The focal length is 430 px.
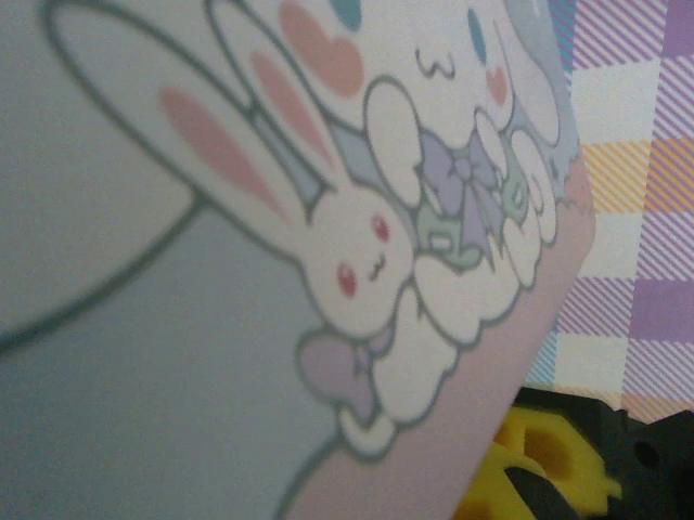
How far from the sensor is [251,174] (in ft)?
0.149

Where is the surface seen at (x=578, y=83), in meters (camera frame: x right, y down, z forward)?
(0.287, -0.214, 0.508)

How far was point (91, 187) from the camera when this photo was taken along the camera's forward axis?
0.120ft

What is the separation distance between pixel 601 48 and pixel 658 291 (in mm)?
313

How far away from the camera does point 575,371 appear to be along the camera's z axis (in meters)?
0.619

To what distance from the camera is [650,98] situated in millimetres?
487

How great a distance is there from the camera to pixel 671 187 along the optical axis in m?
0.506

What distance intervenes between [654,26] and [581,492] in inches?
22.45

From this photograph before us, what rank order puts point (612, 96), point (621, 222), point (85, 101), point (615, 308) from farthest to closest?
point (615, 308) > point (621, 222) > point (612, 96) > point (85, 101)

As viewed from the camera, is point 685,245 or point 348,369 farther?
point 685,245

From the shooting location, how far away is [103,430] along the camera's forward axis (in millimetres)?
35

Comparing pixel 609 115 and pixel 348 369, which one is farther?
pixel 609 115

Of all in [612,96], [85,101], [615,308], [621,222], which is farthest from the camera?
[615,308]

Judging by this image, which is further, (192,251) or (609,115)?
(609,115)

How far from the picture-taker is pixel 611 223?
0.542 m

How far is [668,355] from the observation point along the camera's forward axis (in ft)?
1.856

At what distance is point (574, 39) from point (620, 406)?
0.503 meters

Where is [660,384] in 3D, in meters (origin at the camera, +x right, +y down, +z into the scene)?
(0.441, 0.169, 0.580)

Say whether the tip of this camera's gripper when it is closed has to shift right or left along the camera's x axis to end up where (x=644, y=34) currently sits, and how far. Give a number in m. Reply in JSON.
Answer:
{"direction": "right", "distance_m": 0.338}

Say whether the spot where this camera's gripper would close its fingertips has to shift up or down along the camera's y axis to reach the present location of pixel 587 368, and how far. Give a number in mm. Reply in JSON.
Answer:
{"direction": "down", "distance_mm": 121}

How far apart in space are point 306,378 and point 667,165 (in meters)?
0.613

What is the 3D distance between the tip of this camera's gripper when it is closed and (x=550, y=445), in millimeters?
48

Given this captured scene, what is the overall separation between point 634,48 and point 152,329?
24.17 inches

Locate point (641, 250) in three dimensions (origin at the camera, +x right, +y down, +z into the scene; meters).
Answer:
(0.384, -0.014, 0.538)

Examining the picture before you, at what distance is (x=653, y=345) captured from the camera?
1.864 ft

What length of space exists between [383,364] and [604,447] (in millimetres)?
75

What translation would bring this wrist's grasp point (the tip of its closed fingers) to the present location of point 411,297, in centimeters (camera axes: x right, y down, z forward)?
(0.9, -3.0, -3.5)
